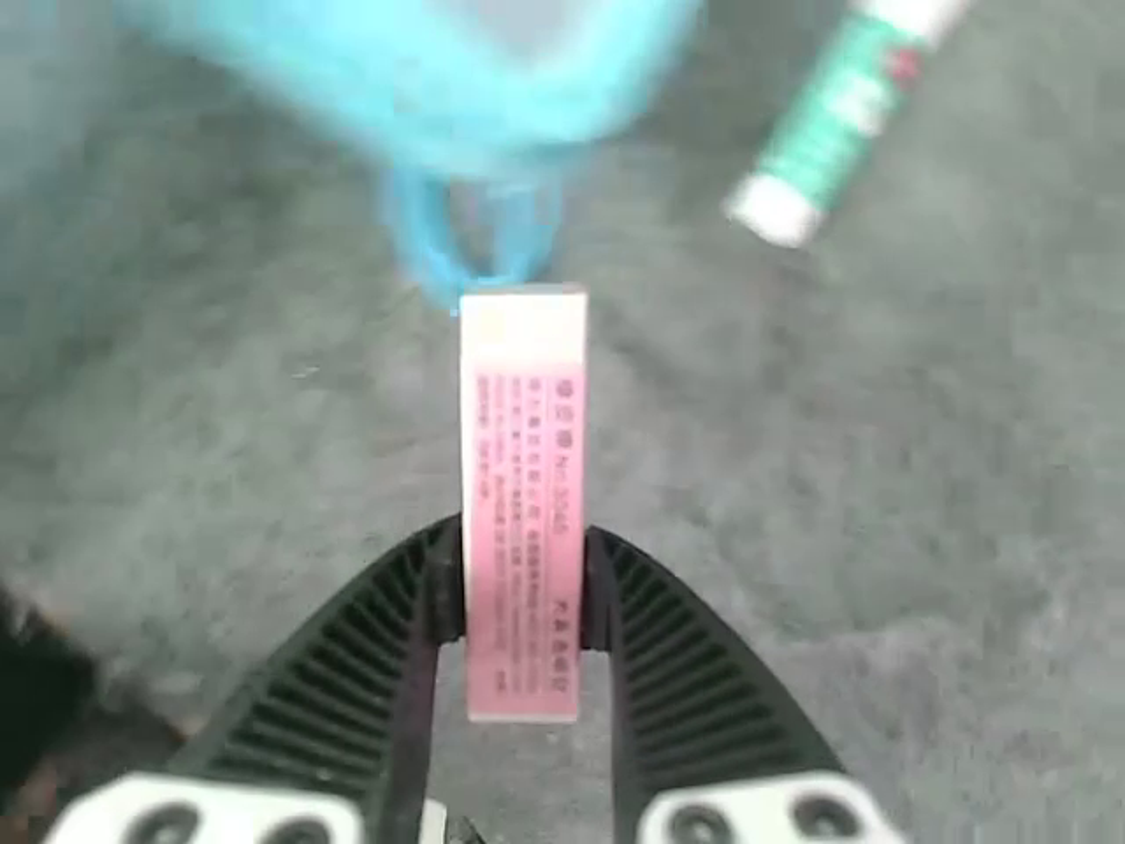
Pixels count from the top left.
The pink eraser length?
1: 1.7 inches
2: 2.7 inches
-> 2: 2.7 inches
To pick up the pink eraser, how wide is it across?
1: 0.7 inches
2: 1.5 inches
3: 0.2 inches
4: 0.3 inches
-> 1: 0.7 inches
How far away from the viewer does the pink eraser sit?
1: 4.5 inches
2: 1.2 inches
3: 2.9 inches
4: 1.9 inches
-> 1: 4.5 inches
